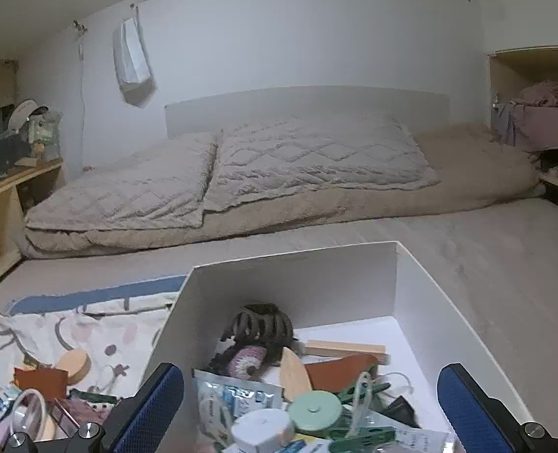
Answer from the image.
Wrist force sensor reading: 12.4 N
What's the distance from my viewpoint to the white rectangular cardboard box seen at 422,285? 28.5 cm
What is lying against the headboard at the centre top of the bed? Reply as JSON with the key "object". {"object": "pillow"}
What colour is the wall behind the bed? White
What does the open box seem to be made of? It seems to be made of cardboard.
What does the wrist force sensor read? The wrist force sensor reads 12.4 N.
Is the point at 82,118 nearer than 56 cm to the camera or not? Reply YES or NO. NO
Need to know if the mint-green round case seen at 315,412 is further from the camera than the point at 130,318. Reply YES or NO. NO
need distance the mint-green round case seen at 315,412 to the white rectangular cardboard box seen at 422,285 16.9 cm
